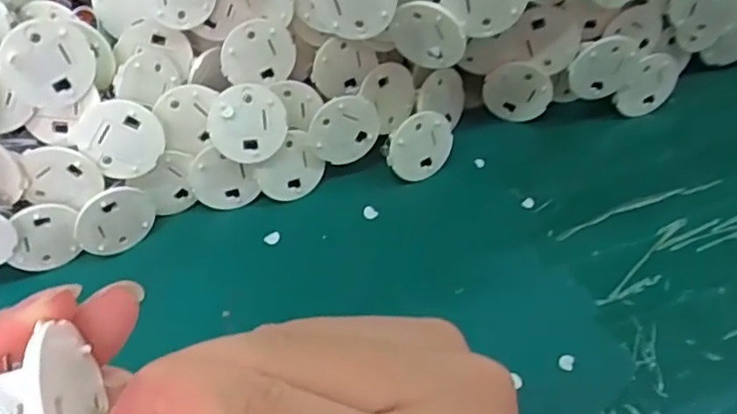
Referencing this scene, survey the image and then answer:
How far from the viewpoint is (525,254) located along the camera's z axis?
32.6 cm

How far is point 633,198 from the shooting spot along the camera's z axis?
347 mm

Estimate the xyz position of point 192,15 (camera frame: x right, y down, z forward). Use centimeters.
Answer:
(-9.2, -10.0, 32.8)

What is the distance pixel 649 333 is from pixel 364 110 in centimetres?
17.7

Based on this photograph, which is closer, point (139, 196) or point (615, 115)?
point (139, 196)

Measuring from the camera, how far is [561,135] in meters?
0.381

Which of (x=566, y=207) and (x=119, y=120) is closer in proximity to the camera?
(x=119, y=120)

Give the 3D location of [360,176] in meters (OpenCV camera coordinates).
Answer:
(-0.005, -0.017, 0.352)

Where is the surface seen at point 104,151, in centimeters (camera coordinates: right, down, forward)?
(-12.7, -2.7, 30.2)

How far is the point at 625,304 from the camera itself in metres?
0.305

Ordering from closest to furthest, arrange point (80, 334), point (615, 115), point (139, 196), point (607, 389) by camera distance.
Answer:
point (80, 334), point (607, 389), point (139, 196), point (615, 115)

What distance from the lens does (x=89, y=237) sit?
307 mm

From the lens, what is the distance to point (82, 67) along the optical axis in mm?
286

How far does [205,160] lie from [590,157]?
0.721 ft

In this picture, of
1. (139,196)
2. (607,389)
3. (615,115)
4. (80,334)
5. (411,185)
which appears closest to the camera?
(80,334)

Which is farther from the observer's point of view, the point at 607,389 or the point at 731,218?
the point at 731,218

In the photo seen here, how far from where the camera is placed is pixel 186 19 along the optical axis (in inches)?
12.91

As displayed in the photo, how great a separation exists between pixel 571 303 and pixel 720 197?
0.114 meters

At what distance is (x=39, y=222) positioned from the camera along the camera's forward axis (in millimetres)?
300

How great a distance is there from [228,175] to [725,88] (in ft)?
1.039

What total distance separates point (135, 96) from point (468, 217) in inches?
7.14

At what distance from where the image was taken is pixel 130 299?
0.500ft

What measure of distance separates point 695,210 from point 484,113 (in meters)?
0.129
